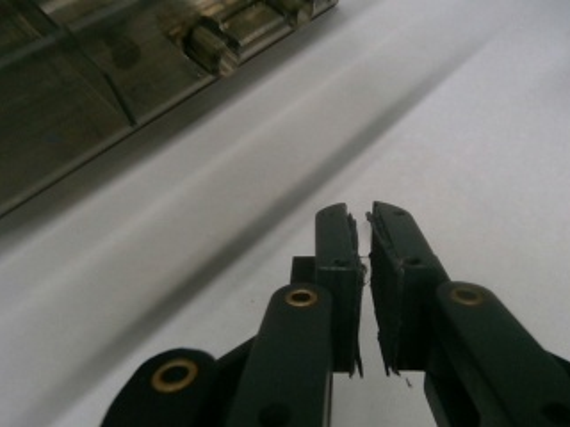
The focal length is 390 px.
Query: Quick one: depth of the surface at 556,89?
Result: 194 mm
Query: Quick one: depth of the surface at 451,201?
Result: 166 mm
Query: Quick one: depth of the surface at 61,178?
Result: 179 mm
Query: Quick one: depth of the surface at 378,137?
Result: 184 mm
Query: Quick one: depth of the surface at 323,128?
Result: 187 mm
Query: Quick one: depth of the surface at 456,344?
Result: 59 mm
